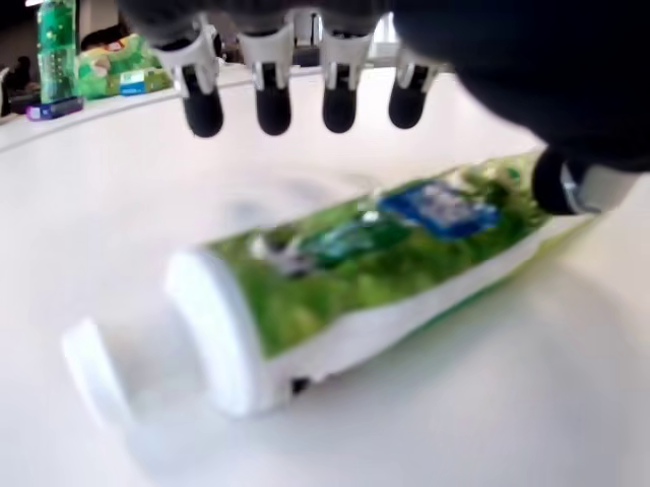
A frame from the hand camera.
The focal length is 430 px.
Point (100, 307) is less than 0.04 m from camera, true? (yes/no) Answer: No
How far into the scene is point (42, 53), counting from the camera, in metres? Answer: Around 0.429 m
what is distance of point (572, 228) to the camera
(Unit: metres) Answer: Around 0.145 m
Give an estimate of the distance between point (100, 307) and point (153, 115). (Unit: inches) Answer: Around 11.1 in
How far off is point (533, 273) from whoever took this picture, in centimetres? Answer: Around 12.0 cm
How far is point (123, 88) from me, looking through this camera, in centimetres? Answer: Around 49.0 cm
